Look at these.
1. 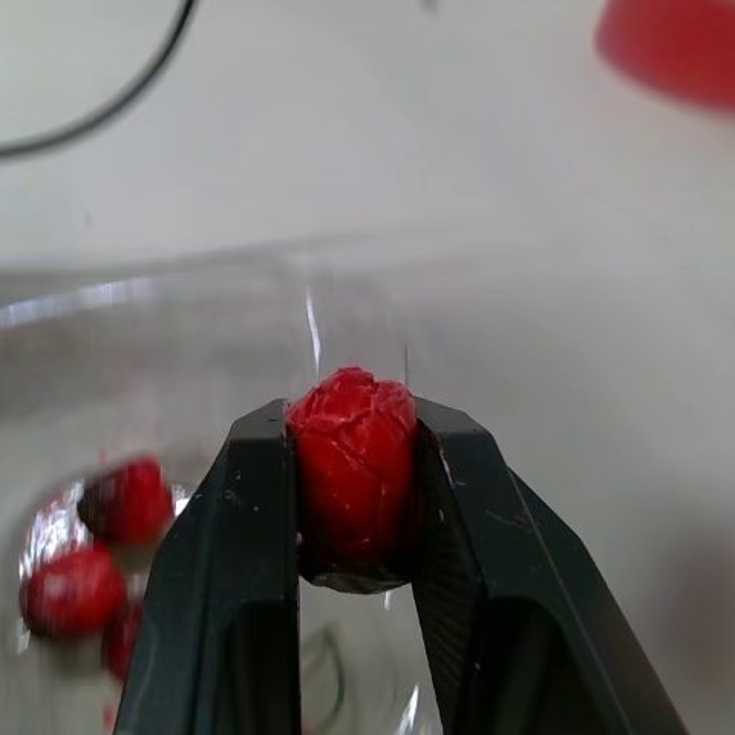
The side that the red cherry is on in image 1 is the left.
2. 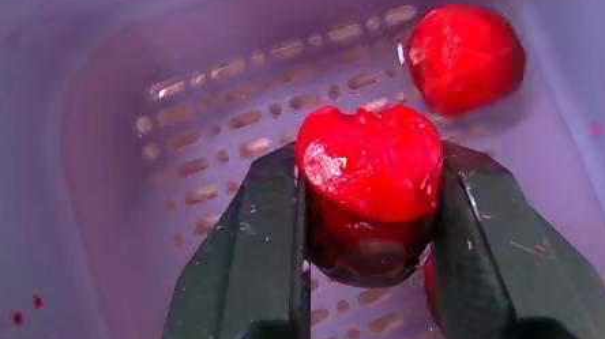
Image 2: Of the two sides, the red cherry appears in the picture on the right.
